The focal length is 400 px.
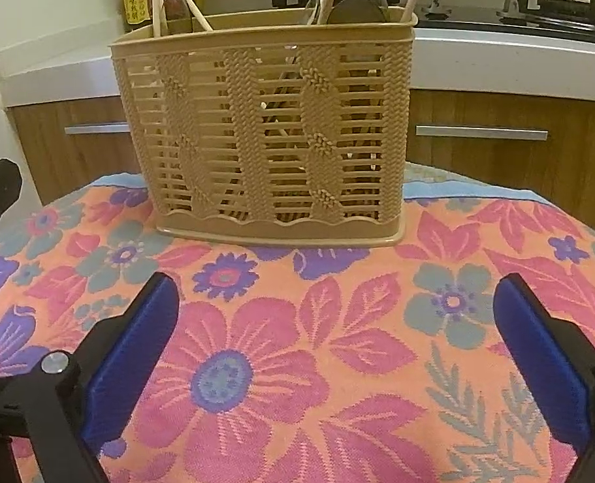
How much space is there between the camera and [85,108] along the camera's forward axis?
0.477 meters

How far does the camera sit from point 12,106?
0.511 meters

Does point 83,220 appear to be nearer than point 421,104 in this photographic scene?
Yes

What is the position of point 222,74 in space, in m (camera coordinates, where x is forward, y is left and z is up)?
(0.205, 0.043, 0.090)

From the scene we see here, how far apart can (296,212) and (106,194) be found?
0.202 meters

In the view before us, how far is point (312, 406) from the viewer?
0.584ft

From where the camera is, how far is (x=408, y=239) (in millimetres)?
268

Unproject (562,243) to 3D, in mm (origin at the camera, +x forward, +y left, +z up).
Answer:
(239, -184, -8)

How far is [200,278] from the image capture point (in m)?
0.256

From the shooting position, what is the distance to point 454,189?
11.99 inches

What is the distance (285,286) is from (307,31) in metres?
0.147

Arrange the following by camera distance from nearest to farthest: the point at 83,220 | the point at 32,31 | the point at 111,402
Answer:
the point at 111,402, the point at 83,220, the point at 32,31

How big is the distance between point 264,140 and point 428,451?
0.186 metres

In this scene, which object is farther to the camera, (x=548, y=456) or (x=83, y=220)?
(x=83, y=220)

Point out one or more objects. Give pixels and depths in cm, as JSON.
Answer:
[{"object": "floral-clothed table", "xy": [341, 401], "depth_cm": 17.9}, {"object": "tan slotted utensil basket", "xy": [263, 121], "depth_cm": 22.2}]

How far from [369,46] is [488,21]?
1.118 ft

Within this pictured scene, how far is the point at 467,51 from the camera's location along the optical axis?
0.316m

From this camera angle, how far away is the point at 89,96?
452 mm
